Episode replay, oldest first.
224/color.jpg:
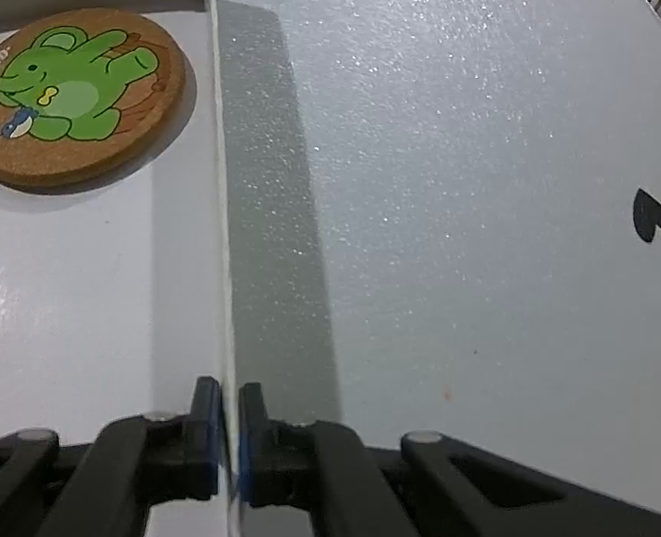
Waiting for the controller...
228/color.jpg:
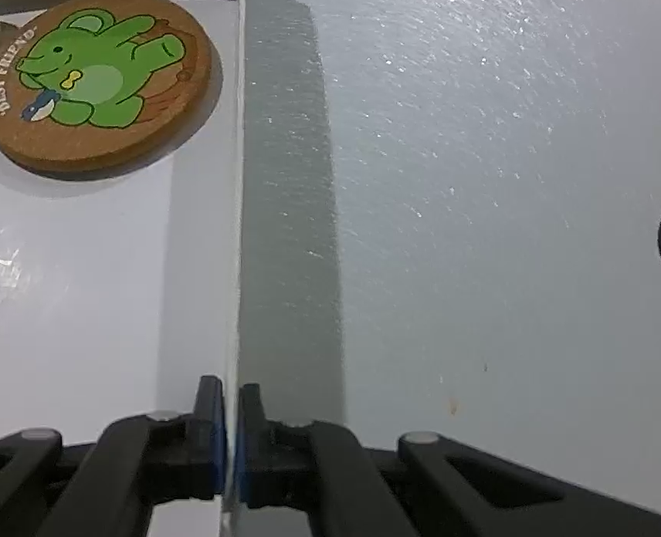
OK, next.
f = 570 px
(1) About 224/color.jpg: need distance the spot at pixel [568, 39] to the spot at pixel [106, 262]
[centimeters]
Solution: 24.7
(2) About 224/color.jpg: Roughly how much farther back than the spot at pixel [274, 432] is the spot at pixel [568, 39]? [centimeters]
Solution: 16.6
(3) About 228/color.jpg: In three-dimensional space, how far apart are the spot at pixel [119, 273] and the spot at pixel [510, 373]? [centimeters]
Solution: 13.2
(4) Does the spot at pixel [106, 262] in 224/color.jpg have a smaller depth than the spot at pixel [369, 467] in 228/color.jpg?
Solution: no
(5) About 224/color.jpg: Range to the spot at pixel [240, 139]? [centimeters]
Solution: 21.1
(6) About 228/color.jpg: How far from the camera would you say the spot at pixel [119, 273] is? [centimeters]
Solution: 17.9
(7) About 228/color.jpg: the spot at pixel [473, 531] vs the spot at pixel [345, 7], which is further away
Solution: spot at pixel [345, 7]
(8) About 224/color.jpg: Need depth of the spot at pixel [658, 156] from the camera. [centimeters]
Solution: 23.7
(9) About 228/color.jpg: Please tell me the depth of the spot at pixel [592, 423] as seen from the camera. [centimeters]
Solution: 17.6
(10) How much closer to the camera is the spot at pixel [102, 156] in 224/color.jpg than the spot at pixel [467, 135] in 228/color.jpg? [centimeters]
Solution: 2.9
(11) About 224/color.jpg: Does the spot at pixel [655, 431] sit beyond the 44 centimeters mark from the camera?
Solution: no
